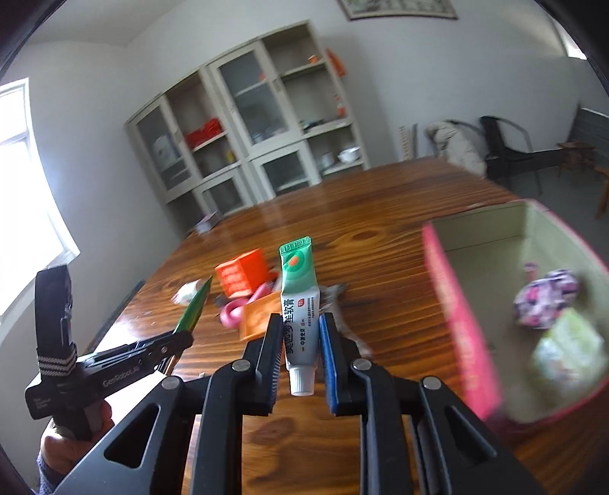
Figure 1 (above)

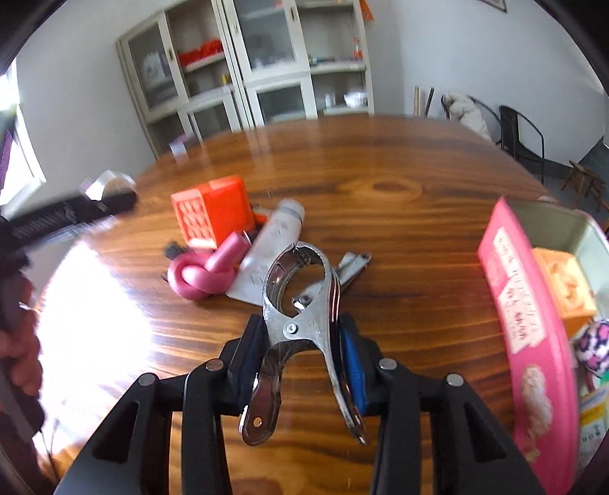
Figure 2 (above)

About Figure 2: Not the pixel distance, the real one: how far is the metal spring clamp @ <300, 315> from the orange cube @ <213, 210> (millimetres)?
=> approximately 126 millimeters
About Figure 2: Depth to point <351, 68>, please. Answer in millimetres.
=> approximately 1055 millimeters
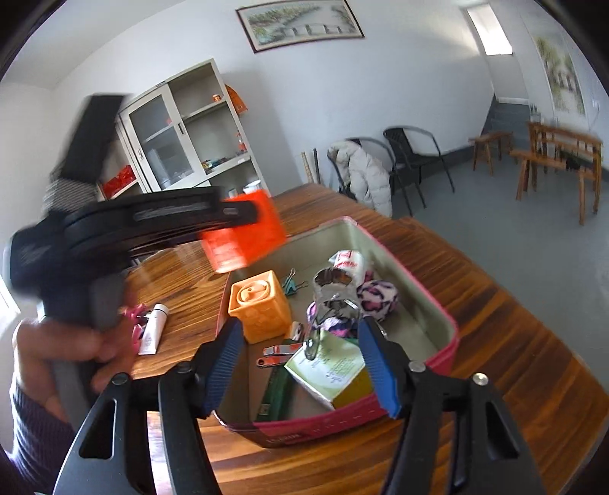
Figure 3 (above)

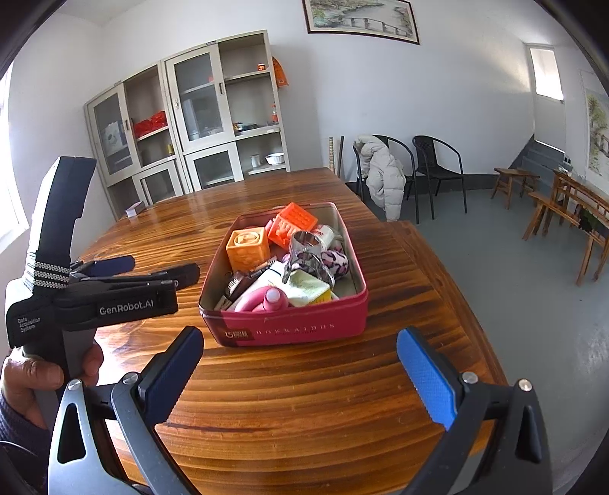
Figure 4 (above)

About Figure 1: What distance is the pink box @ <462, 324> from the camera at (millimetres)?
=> approximately 132 millimeters
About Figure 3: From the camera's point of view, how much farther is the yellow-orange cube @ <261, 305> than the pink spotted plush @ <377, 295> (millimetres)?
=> approximately 31 millimeters
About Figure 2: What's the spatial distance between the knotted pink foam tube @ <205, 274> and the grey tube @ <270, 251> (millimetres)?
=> approximately 54 millimeters
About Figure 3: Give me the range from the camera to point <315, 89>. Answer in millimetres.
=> approximately 1732 millimeters
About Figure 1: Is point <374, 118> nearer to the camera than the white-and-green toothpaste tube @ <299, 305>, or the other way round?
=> the white-and-green toothpaste tube @ <299, 305>
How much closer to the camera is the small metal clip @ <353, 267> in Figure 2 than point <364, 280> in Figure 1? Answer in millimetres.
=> 116 millimeters
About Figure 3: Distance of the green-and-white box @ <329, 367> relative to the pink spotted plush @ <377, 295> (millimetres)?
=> approximately 83 millimeters
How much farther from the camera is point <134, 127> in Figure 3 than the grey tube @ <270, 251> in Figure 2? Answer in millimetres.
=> 1023 millimeters
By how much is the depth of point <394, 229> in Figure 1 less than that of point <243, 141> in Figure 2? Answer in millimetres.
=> 147 millimeters
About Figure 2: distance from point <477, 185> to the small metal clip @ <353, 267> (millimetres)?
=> approximately 235 millimeters
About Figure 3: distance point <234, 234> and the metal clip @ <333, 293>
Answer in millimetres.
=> approximately 91 millimeters
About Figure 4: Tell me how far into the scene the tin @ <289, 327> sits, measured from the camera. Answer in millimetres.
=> approximately 224 millimeters
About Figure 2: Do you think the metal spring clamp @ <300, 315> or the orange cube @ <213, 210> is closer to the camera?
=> the metal spring clamp
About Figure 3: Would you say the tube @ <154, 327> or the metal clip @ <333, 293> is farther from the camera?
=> the tube
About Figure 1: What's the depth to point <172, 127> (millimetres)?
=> approximately 1402 millimeters
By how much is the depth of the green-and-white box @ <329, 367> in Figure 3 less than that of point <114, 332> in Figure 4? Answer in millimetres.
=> 129 millimeters
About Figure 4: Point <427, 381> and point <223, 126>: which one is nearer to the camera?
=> point <427, 381>
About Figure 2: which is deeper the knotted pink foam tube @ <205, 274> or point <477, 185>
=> point <477, 185>
